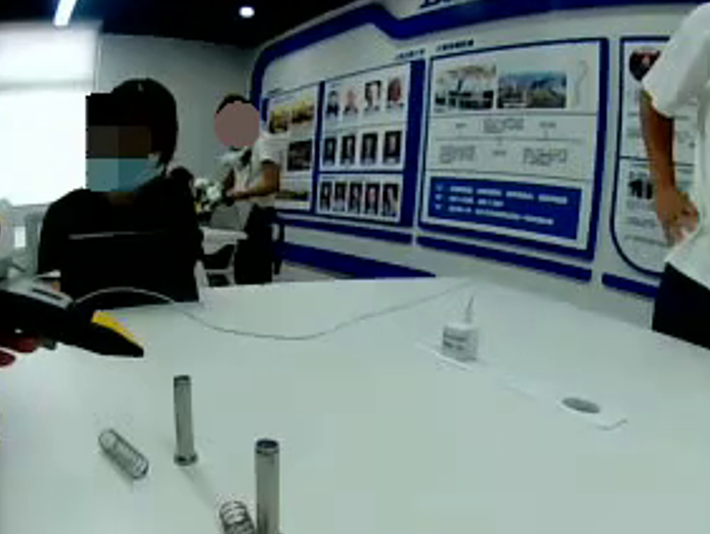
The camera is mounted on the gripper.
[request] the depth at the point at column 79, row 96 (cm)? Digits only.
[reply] 405.7
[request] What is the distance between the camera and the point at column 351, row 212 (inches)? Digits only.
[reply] 148.1
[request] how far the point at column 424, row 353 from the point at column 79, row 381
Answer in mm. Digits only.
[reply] 384
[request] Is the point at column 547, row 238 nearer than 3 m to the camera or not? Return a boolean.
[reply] true
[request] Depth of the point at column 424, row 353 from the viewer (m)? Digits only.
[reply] 0.618
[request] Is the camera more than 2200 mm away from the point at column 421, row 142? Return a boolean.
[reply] true
